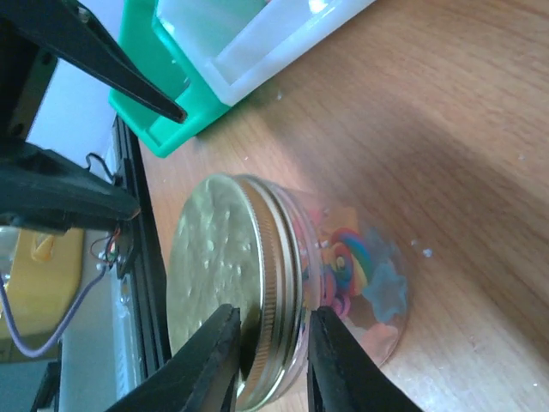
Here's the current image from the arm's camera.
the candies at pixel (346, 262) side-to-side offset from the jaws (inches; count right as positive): 0.9
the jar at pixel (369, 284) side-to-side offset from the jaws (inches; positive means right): 1.3
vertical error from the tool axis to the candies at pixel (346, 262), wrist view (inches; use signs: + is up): 0.2
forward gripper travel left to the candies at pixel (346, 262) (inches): 0.9
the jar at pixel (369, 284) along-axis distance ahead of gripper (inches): 1.0
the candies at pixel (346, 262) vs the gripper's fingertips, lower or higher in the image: higher
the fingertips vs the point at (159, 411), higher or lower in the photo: higher
